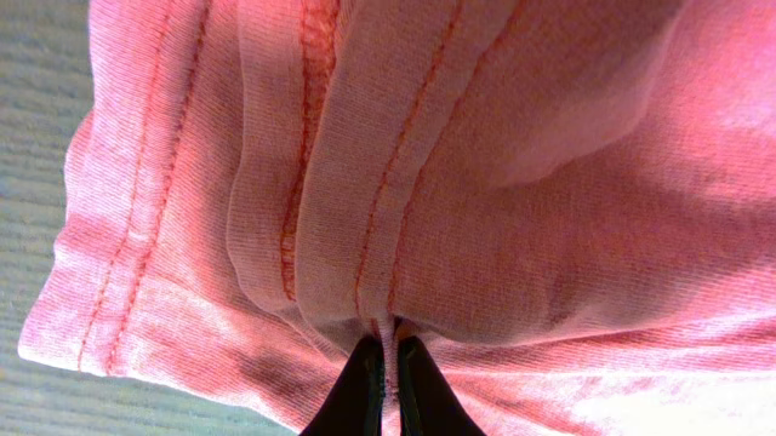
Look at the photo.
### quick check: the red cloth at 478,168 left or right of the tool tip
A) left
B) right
B

